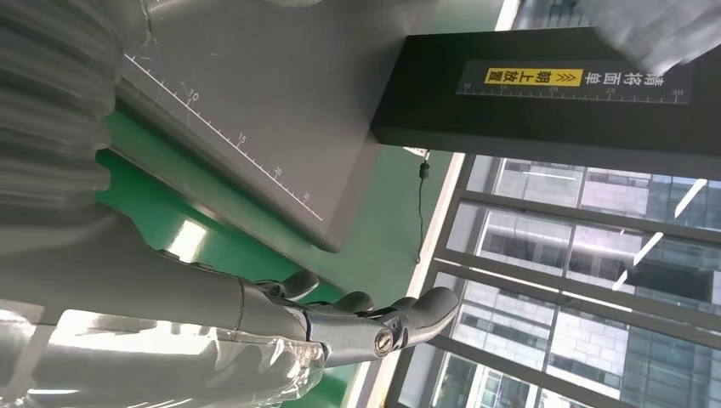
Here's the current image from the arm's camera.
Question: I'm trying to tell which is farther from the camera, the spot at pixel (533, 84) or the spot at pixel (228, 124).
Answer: The spot at pixel (533, 84)

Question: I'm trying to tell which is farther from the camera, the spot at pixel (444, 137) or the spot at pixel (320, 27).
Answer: The spot at pixel (444, 137)

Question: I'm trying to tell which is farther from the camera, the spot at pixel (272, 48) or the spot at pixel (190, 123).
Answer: The spot at pixel (272, 48)

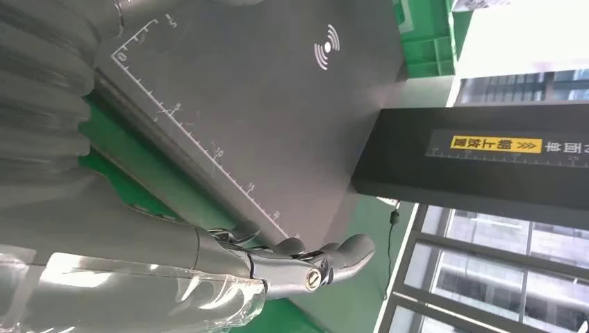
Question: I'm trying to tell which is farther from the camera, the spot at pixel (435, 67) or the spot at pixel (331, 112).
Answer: The spot at pixel (435, 67)

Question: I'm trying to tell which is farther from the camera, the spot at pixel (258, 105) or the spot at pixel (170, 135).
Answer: The spot at pixel (258, 105)

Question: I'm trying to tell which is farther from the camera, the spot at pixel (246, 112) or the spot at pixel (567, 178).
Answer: The spot at pixel (567, 178)

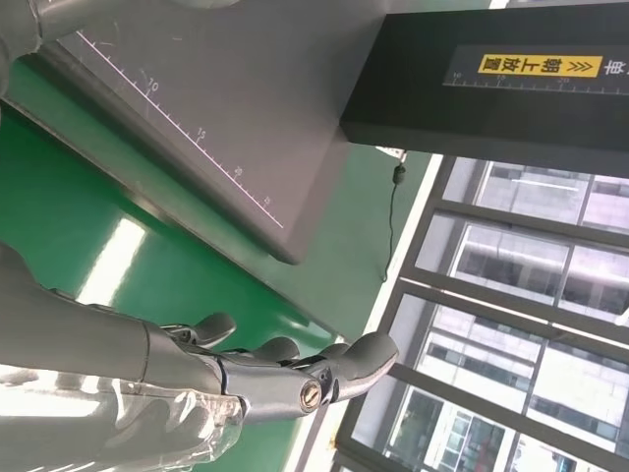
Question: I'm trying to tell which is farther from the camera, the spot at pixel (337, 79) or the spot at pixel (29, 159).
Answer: The spot at pixel (337, 79)

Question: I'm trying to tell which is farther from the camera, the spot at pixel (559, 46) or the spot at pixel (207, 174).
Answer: The spot at pixel (559, 46)

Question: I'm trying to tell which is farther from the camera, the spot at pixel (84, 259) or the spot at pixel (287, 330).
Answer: The spot at pixel (287, 330)

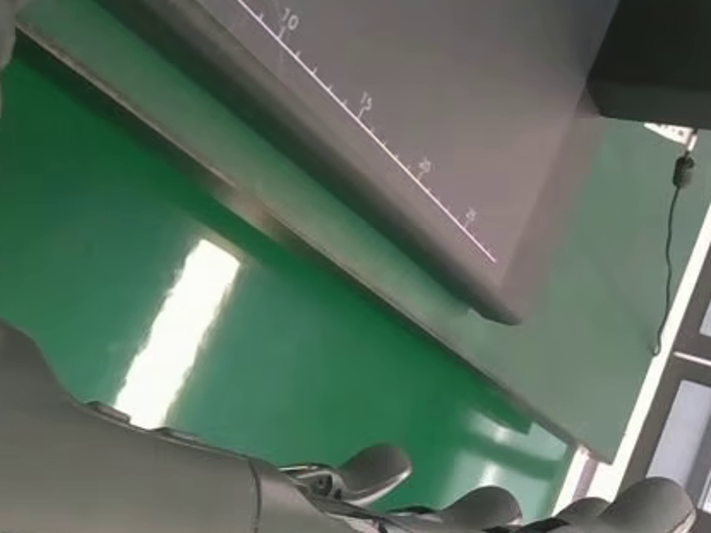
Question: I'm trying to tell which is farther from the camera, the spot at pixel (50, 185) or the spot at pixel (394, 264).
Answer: The spot at pixel (394, 264)

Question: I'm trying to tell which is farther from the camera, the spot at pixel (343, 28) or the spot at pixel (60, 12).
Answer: The spot at pixel (343, 28)

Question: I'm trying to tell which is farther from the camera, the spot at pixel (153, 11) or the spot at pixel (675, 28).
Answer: The spot at pixel (675, 28)

